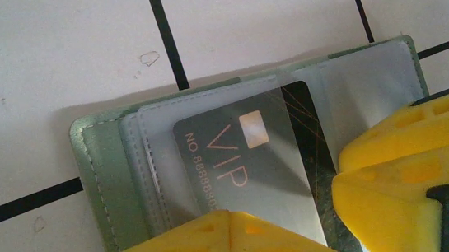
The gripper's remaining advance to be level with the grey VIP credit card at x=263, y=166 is 18 millimeters.
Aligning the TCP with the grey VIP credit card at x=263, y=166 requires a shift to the right.
